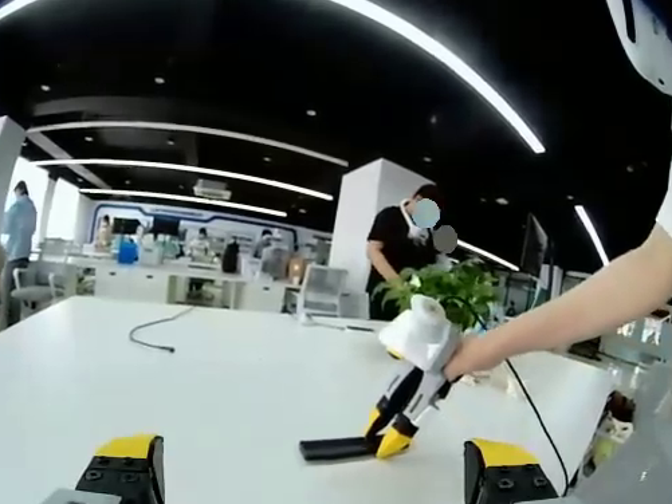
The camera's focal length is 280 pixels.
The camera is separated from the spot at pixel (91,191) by 4059 millimeters.
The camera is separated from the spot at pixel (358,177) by 3869 millimeters.
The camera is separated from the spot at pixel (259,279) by 3033 millimeters.
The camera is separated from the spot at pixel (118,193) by 4367 millimeters.
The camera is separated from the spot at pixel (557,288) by 4111 millimeters.
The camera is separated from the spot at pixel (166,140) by 3315 millimeters.
